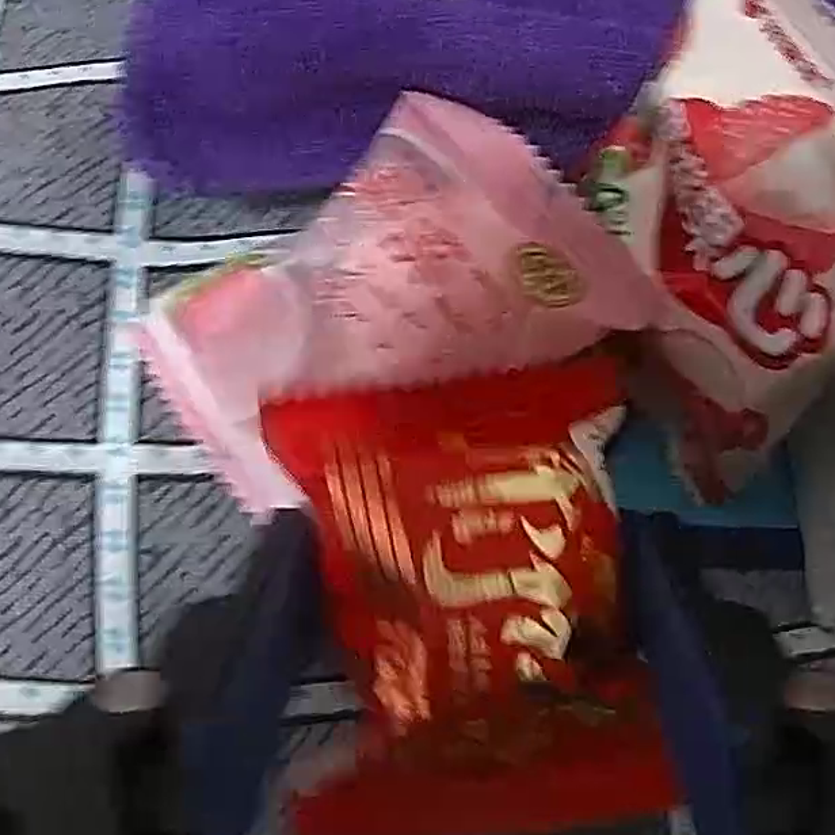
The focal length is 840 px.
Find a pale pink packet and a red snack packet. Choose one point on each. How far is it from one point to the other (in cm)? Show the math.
Pale pink packet: at (452, 256), depth: about 11.5 cm
Red snack packet: at (458, 502), depth: about 10.5 cm
Gap in the image plane: about 3.2 cm
Depth gap = 11.5 - 10.5 = 1.0 cm
Distance = sqrt(gap in the image plane^2 + depth gap^2) = sqrt(3.2^2 + 1.0^2) = 3.4 cm
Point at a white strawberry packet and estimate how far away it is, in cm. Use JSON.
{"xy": [805, 220], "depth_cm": 10.4}
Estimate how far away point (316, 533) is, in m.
0.106
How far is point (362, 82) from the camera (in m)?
0.128
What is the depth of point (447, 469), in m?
0.108
